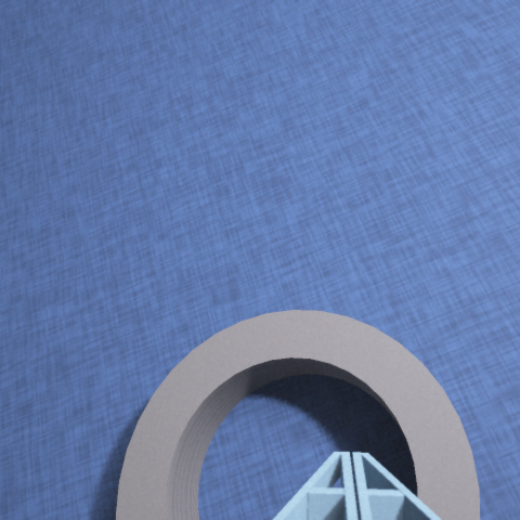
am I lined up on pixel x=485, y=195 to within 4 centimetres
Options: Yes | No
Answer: No
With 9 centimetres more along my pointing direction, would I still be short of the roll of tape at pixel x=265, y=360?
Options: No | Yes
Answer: No
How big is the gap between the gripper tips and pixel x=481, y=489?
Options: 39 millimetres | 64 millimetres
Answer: 64 millimetres
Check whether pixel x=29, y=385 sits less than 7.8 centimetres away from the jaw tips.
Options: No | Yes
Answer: No
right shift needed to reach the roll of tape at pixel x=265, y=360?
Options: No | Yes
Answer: No
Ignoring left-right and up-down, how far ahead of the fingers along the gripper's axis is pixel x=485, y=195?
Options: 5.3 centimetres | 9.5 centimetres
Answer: 9.5 centimetres
